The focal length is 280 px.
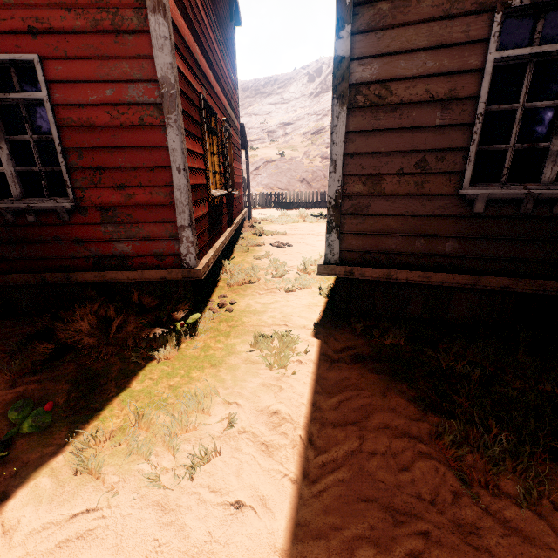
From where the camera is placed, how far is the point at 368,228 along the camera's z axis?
3213 mm

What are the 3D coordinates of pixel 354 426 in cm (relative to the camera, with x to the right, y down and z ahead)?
(57, 111, 210)

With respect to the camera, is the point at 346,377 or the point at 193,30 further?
the point at 193,30

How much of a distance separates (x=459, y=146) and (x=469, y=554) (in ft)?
10.1

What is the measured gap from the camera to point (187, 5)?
3.65m

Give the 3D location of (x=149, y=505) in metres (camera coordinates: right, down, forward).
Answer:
(-0.76, 1.32, 1.63)

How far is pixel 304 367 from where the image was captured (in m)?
2.80

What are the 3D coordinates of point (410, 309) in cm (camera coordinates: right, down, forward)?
(164, 37, 348)

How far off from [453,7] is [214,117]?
165 inches

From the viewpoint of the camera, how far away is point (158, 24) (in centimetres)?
283

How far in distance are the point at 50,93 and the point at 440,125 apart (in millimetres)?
4077

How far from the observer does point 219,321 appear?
373 cm

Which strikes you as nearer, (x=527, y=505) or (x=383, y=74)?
(x=527, y=505)

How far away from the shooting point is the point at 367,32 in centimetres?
266

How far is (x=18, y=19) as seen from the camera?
9.15 ft

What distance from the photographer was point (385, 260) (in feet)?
10.7

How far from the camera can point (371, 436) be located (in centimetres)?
200

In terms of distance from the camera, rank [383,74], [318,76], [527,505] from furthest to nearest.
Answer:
[318,76], [383,74], [527,505]

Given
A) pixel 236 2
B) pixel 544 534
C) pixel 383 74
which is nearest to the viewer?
pixel 544 534

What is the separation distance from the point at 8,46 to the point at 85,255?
223cm

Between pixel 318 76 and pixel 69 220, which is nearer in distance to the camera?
pixel 69 220

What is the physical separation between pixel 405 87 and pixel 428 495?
3.31 metres

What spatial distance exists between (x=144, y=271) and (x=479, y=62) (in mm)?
4109
